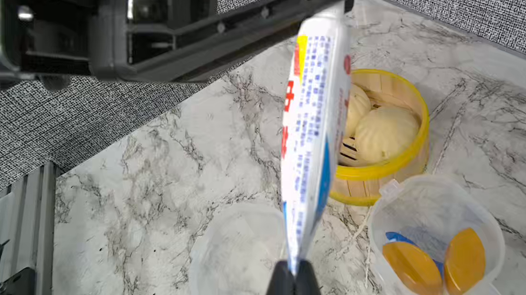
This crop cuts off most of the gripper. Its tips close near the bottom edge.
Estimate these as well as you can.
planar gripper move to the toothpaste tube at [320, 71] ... Right 0 in, up 2 in.
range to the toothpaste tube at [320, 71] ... 4 in.
